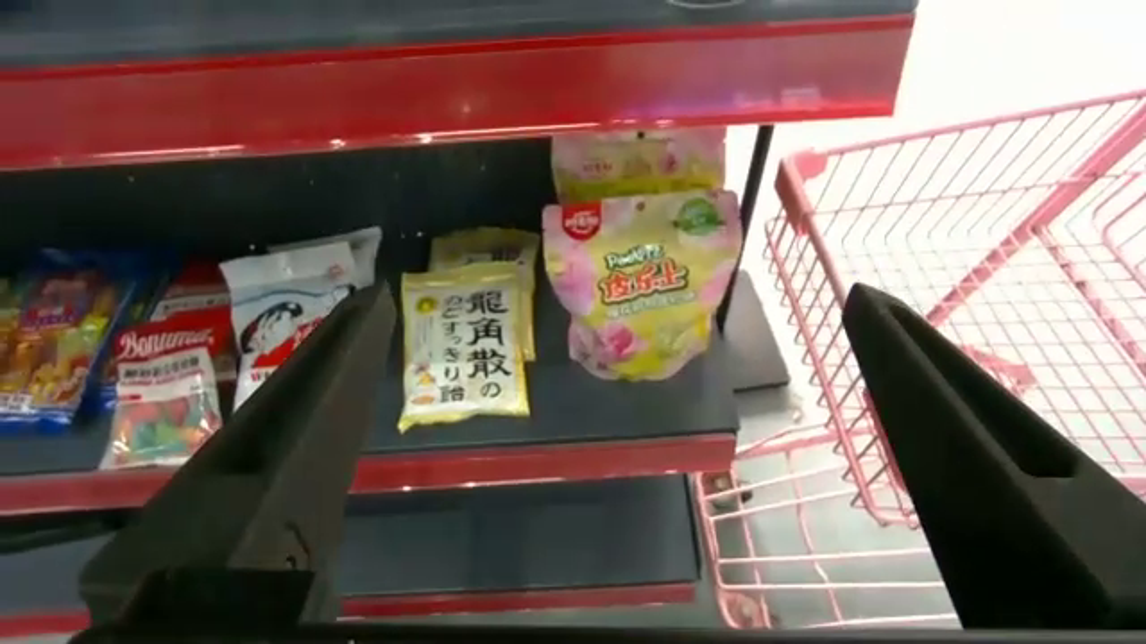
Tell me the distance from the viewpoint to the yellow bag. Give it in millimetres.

625

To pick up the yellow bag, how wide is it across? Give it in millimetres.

120

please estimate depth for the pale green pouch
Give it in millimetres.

546

